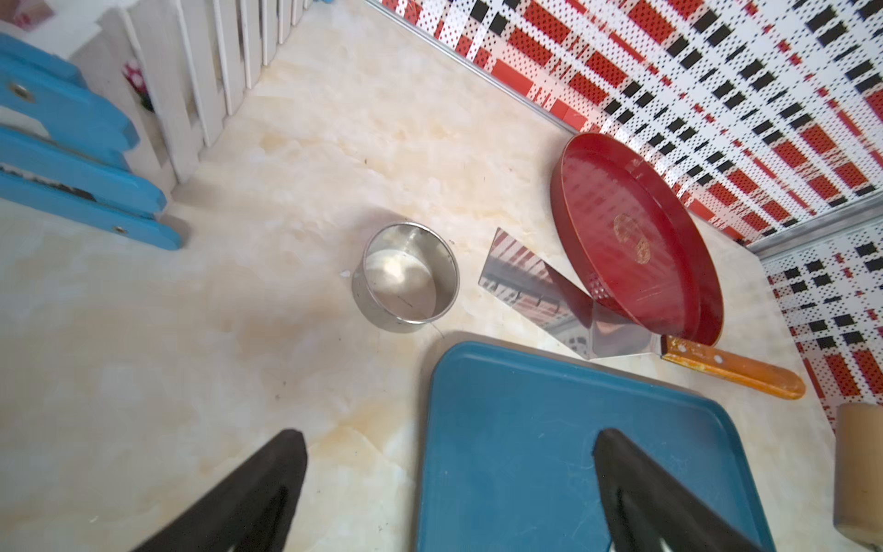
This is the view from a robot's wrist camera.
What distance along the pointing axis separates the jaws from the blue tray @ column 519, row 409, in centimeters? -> Estimated 11.0 centimeters.
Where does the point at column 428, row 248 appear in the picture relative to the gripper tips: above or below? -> In the picture, the point at column 428, row 248 is above the gripper tips.
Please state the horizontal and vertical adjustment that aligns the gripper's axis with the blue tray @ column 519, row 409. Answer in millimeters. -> To center the blue tray @ column 519, row 409 on the tool axis, the gripper moves 58 millimeters to the right and 112 millimeters down.
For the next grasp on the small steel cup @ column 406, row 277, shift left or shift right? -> I'd say left.
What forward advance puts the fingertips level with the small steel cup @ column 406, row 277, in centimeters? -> 15.6 centimeters more.
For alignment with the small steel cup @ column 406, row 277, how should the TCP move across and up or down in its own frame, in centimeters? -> You'd move 3.1 centimeters to the left and 2.6 centimeters down.
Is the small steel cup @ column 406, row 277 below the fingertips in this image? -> No.
